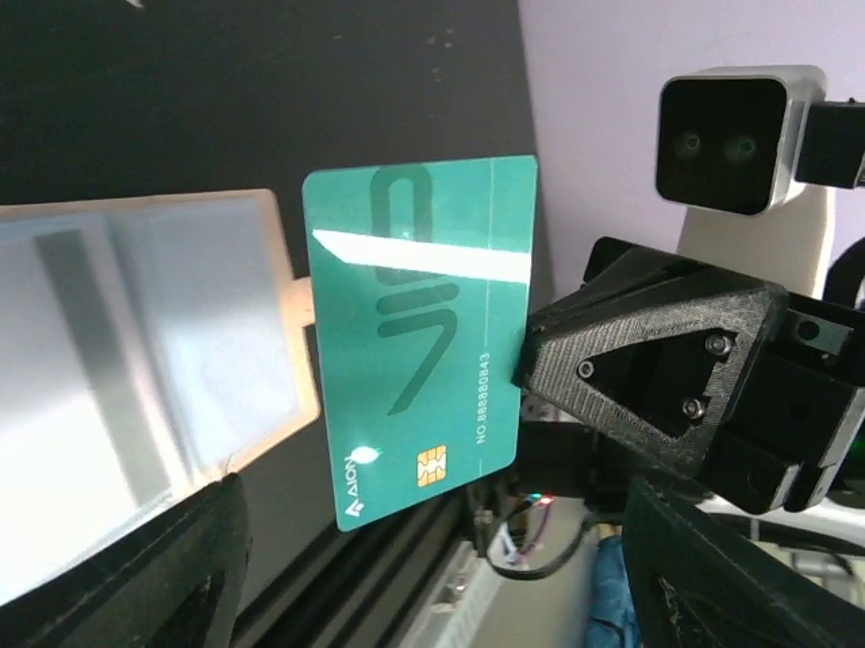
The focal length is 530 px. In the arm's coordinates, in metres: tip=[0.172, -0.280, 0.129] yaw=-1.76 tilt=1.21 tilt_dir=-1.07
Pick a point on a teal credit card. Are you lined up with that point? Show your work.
Teal credit card: at (422, 246)
Spot straight below the gripper: (72, 479)
Offset right in the image ≈ 0.003 m
Offset up in the image ≈ 0.052 m
Image right, in the arm's axes = (cos(yaw), sin(yaw)) = (cos(-1.76), sin(-1.76)) = (-0.188, -0.982)
Image up, in the arm's axes = (-sin(yaw), cos(yaw)) = (0.982, -0.188)
Move = offset right × image right + offset up × image up = 0.003 × (-0.188, -0.982) + 0.052 × (0.982, -0.188) = (0.050, -0.013) m
New position = tip + move = (0.172, -0.280) + (0.050, -0.013) = (0.222, -0.293) m
Distance to move = √(0.050² + (-0.013)²) = 0.052 m
Lined up (within 0.02 m)? 0.052 ≥ 0.02, so no
